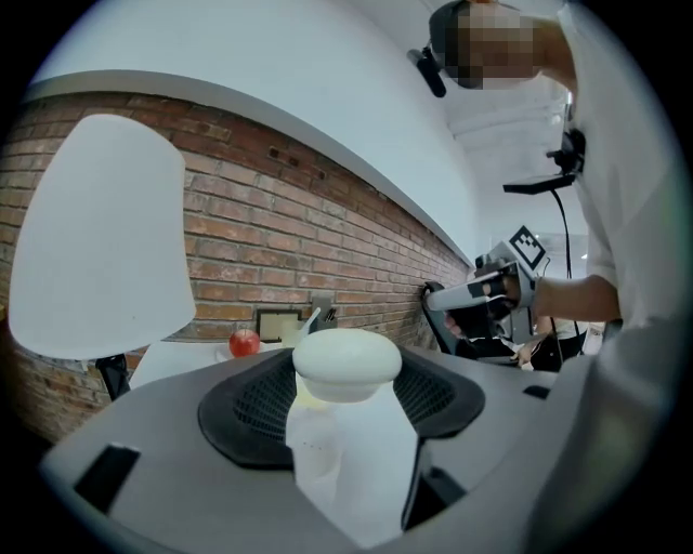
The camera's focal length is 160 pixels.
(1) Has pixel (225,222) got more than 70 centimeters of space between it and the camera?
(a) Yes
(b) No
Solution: b
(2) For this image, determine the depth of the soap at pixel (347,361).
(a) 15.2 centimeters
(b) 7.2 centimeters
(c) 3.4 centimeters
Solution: b
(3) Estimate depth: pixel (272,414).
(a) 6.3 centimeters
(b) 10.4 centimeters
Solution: a
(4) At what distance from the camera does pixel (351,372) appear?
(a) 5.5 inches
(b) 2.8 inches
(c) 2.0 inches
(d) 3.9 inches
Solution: b
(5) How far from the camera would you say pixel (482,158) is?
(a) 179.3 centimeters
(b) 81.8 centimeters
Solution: a
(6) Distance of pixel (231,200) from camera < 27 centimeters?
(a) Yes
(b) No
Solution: b
